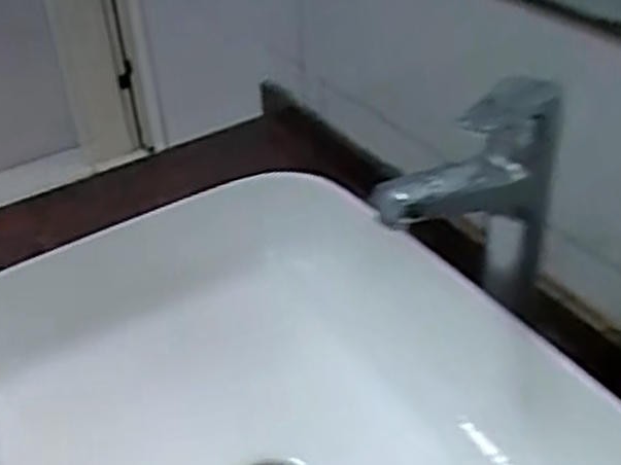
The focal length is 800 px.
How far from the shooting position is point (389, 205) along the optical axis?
551mm

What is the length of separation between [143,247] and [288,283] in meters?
0.146

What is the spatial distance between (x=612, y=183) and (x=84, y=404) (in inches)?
20.02

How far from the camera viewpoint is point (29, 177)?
8.497 feet

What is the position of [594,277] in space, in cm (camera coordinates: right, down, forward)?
(23.7, 3.7, 68.3)

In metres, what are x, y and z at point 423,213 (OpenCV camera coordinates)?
(0.074, -0.012, 0.529)

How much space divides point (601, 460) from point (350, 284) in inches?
11.50

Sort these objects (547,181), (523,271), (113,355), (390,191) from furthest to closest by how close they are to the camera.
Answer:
(113,355) > (523,271) > (547,181) > (390,191)

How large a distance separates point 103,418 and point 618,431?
18.58 inches

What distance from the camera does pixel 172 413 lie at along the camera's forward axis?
78.9 centimetres

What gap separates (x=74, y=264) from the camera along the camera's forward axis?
0.714m

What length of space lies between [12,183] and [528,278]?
2.310 m

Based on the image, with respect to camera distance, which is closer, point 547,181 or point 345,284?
point 547,181

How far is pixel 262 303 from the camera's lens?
2.582ft

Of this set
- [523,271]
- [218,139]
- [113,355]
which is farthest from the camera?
[218,139]

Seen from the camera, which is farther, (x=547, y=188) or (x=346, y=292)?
(x=346, y=292)

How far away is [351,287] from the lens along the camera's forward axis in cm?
75.7

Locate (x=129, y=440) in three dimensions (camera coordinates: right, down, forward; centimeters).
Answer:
(-18.0, 20.7, 79.0)

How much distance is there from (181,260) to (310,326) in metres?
0.138

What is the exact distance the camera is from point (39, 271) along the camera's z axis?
2.306ft

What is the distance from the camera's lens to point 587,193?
630 millimetres

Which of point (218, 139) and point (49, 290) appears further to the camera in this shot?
point (218, 139)

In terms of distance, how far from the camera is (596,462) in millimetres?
537
